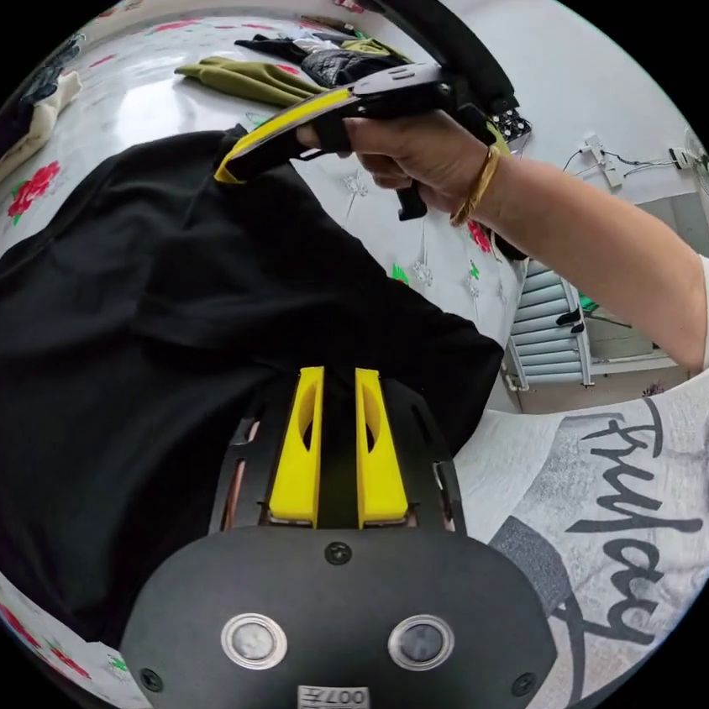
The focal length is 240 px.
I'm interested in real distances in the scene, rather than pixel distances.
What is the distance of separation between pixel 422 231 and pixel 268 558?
1.350 ft

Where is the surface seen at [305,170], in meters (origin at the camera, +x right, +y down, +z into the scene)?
(-0.059, -0.236, 0.246)

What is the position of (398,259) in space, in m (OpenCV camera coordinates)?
(0.059, -0.126, 0.298)

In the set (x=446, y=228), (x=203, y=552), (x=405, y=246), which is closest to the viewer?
(x=203, y=552)

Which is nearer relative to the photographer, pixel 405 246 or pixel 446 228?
pixel 405 246

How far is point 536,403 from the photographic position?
238.3 centimetres

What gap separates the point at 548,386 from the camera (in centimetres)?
212.7

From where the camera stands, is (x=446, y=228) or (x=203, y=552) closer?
(x=203, y=552)

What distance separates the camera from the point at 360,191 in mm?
287

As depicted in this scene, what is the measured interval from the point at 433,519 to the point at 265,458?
5.7 cm

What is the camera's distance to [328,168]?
0.27 metres

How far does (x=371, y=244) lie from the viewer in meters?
0.28

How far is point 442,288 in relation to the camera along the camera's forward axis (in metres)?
0.34

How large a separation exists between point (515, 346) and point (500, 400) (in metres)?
0.63

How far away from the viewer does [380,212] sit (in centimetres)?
29.9

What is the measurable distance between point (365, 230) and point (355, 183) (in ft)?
0.29

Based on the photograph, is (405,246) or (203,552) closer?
(203,552)

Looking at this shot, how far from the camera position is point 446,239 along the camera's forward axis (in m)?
0.38

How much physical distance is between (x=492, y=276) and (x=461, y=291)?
0.18m

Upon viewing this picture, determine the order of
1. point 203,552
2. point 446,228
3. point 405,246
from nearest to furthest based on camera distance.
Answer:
point 203,552 → point 405,246 → point 446,228

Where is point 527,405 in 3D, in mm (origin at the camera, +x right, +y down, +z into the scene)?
(2233, 613, 2516)

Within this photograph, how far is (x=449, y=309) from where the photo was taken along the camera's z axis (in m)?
0.34

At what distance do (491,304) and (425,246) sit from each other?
20.1 cm
